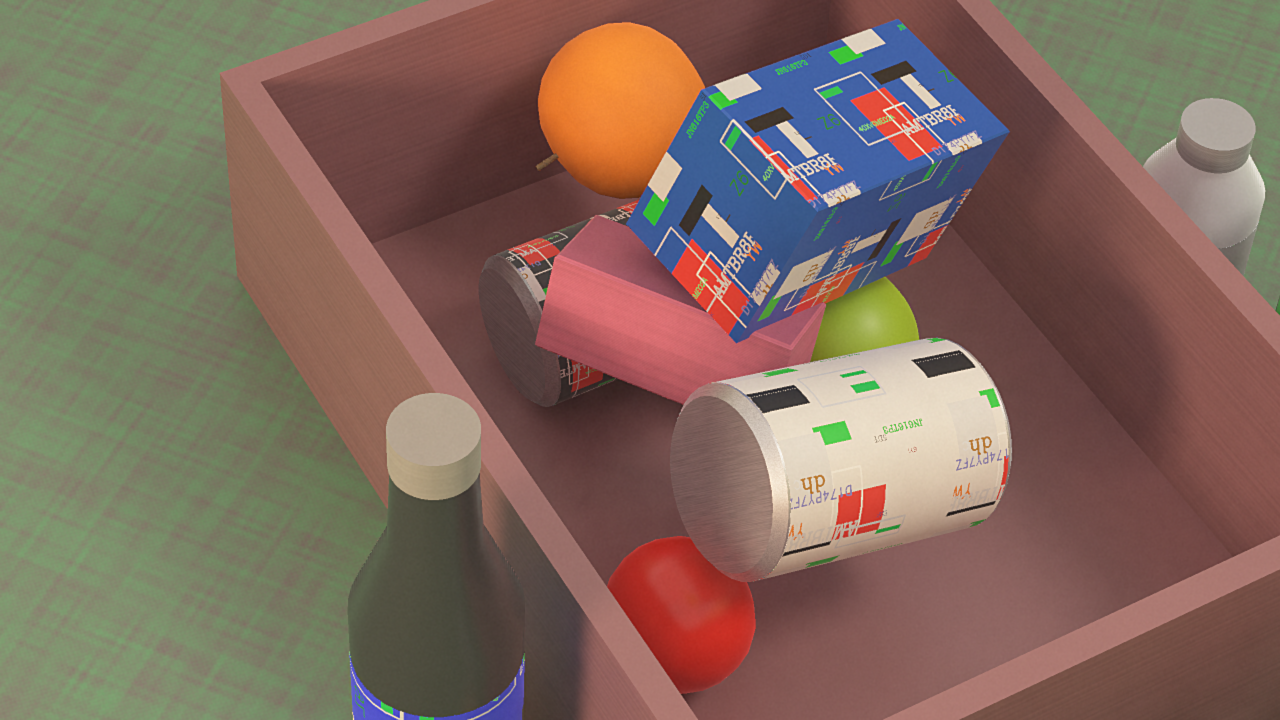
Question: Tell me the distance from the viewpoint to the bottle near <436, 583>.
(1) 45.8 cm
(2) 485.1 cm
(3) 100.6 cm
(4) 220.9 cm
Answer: (3)

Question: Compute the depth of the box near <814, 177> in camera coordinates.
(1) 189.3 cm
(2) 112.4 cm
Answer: (2)

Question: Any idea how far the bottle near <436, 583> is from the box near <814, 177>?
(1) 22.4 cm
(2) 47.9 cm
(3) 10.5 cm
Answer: (1)

